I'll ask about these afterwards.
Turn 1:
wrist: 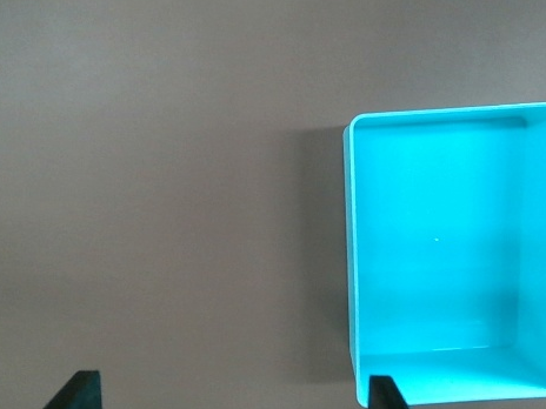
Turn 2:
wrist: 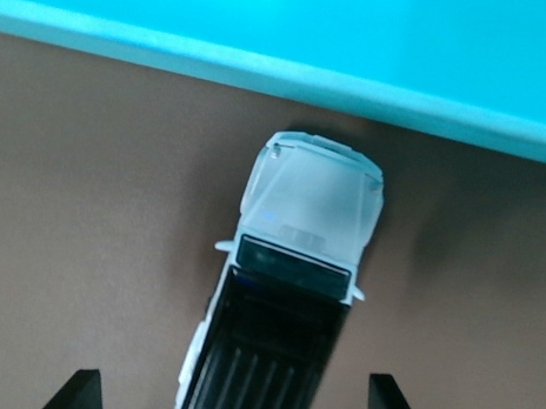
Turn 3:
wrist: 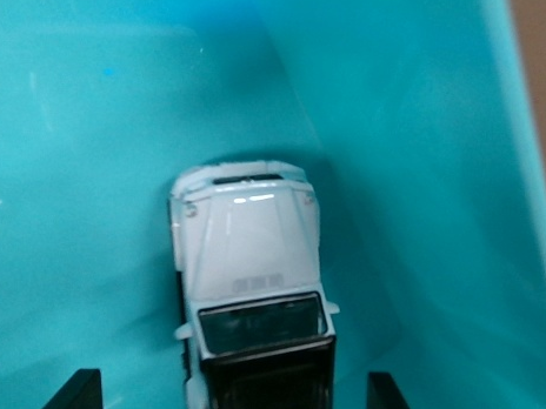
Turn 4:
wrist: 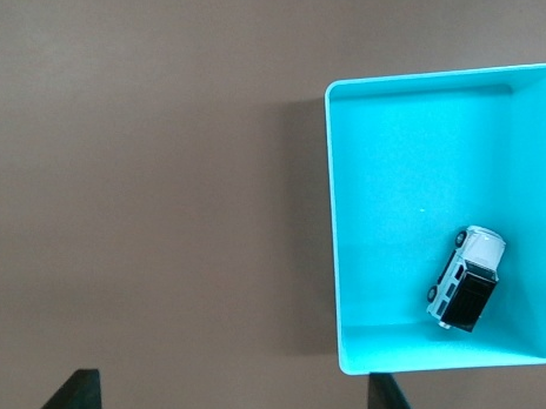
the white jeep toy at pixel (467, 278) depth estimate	0.53 meters
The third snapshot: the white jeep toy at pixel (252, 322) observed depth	0.15 meters
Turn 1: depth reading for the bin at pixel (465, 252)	0.58 meters
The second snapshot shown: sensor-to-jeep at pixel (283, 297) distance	0.15 meters
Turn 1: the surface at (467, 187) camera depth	0.56 meters
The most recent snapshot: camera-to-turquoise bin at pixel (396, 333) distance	0.59 meters
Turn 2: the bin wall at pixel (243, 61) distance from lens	0.12 meters
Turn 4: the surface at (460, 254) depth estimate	0.55 meters
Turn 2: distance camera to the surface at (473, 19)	0.19 meters
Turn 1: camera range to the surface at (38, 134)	0.55 meters
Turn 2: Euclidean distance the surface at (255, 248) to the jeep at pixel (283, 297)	0.02 meters
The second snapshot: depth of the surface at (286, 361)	0.15 meters
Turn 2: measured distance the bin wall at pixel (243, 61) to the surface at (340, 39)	0.08 meters
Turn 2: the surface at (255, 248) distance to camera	0.15 meters
